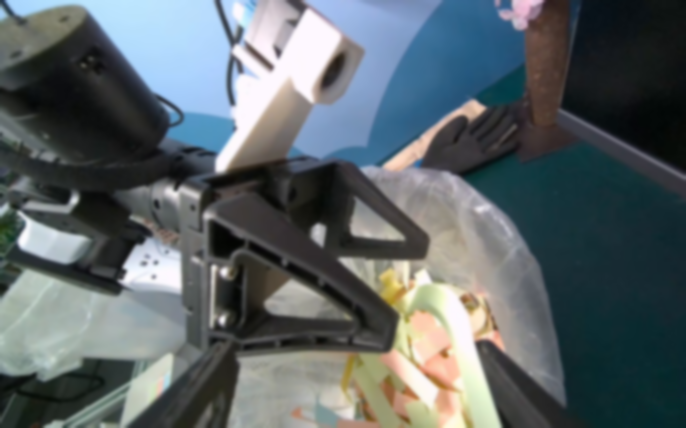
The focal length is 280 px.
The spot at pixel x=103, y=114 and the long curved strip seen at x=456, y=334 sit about 16.9 cm from each other.
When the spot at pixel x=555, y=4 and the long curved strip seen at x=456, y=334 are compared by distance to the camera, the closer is the long curved strip seen at x=456, y=334.
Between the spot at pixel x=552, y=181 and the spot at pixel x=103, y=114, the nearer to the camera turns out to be the spot at pixel x=103, y=114.
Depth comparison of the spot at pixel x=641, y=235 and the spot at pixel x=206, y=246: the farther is the spot at pixel x=641, y=235.
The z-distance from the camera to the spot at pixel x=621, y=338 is 31.6 cm.
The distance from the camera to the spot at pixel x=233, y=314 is 12.5 cm.
